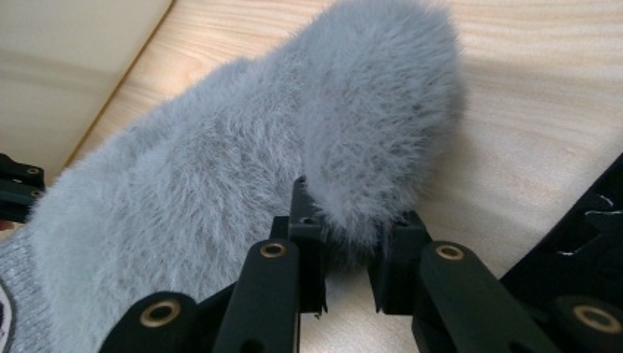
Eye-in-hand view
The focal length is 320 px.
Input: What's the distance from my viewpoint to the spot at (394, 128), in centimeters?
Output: I'd say 8 cm.
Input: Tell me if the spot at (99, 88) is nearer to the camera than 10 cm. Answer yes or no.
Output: no
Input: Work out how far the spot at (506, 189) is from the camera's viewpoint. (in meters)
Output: Approximately 0.11 m.
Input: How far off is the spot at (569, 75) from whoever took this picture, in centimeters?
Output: Looks like 11 cm.
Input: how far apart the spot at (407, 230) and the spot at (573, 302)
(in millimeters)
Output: About 31 mm.
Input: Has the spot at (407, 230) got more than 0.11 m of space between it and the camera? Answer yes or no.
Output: no
